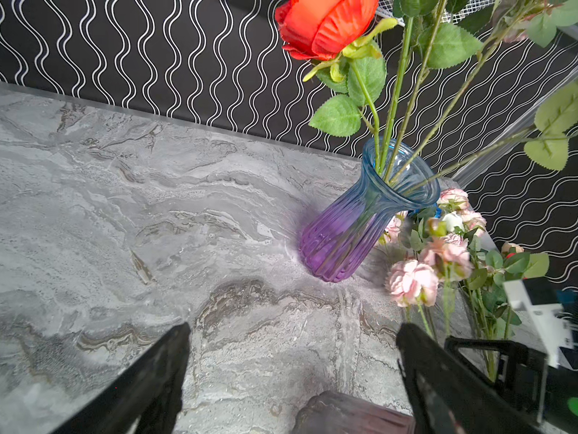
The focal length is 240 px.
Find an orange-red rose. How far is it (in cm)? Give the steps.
Location: (319, 24)
Endpoints: (279, 30), (365, 30)
Span in the image = 365 - 279 = 86 px
Real span: about 6.3 cm
Depth = focal length * real span / span in the image = 240 * 6.3 / 86 = 17.6 cm
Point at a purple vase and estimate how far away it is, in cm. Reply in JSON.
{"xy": [339, 238], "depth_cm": 35.2}
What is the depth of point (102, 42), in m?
0.427
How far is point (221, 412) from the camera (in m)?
0.275
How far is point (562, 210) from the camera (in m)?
0.570
